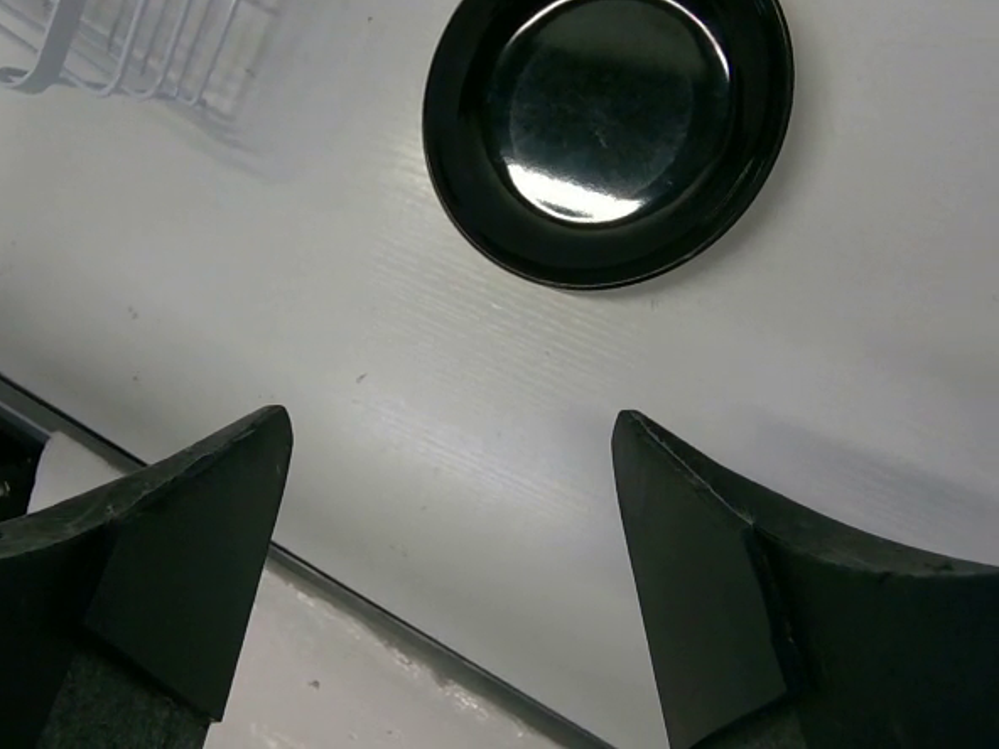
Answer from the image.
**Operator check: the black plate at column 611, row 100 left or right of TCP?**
Right.

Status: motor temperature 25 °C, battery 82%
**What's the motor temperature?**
The motor temperature is 25 °C.

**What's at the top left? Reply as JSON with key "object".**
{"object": "white wire rack"}

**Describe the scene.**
A glossy black plate sits on a white surface, with part of a white wire rack in the top left corner. Two dark gripper fingers reach in from the bottom, open and empty. A dark edge runs diagonally across the lower left.

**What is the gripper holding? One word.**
Nothing

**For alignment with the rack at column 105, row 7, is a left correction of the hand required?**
Yep.

